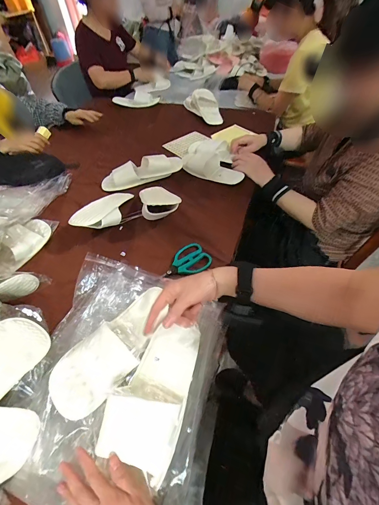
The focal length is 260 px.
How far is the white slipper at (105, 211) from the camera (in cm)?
72.2
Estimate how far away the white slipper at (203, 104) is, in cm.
118.4
